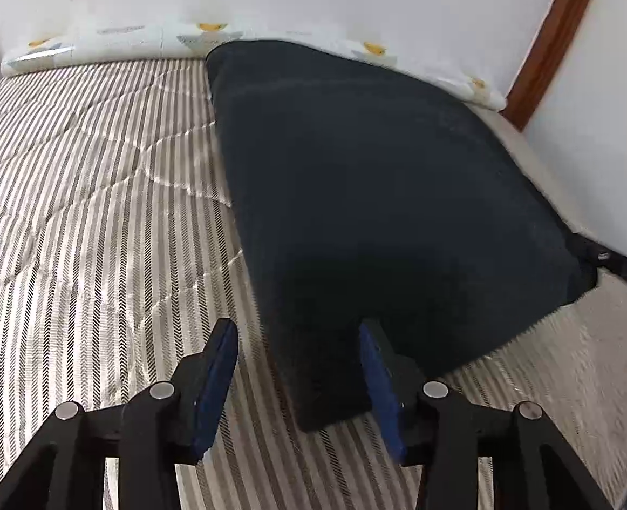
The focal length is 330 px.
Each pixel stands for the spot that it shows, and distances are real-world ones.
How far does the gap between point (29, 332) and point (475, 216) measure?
0.869ft

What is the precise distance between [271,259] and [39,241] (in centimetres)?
16.1

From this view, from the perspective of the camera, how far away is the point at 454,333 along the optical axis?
14.9 centimetres

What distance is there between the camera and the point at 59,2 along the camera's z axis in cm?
24.0

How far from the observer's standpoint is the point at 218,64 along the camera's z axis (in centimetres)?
27.3

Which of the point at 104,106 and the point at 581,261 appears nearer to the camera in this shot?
the point at 581,261

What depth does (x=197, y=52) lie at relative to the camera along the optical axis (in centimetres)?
34.6

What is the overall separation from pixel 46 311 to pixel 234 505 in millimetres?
143

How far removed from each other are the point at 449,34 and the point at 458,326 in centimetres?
56.3

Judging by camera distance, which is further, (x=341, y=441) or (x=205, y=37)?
(x=205, y=37)

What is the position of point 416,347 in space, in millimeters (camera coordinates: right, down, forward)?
(47, 42, 141)

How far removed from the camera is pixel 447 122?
0.240 m

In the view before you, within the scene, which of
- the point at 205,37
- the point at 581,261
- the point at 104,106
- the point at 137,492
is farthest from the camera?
the point at 205,37

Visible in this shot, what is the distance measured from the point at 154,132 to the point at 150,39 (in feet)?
0.592

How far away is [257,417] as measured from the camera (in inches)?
5.76

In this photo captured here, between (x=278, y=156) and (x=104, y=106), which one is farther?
(x=104, y=106)

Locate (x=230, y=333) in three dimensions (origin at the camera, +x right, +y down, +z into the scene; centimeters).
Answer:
(-2.8, 2.7, 10.9)

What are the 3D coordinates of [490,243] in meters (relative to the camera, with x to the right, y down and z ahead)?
(0.103, -0.006, 0.175)

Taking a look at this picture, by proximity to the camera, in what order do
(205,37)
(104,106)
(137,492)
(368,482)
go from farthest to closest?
(205,37) > (104,106) > (368,482) > (137,492)

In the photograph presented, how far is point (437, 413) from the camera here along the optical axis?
0.069 m

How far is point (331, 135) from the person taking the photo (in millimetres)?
194

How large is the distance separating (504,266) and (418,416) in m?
0.134

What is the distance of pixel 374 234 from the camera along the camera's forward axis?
15.7cm
